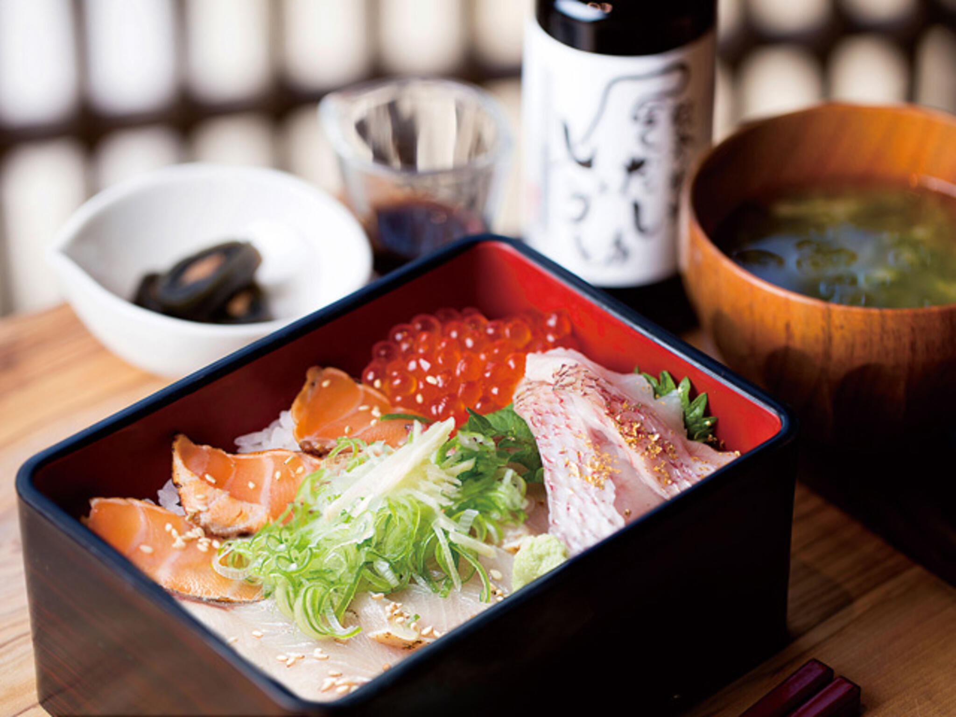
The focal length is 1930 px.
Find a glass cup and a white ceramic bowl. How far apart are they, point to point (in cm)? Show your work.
Glass cup: pixel (418, 162), depth ≈ 61.5 cm
White ceramic bowl: pixel (191, 225), depth ≈ 58.8 cm
Gap across the image ≈ 7.2 cm
Depth gap = 61.5 − 58.8 = 2.7 cm
Distance = √(gap across the image² + depth gap²) = √(7.2² + 2.7²) = 7.7 cm
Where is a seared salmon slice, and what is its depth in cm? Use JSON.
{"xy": [165, 550], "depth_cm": 44.7}
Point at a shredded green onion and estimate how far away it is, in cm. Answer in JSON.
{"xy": [383, 526], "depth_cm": 44.3}
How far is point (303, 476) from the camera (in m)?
0.469
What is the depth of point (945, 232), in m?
0.534
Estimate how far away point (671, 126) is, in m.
0.544
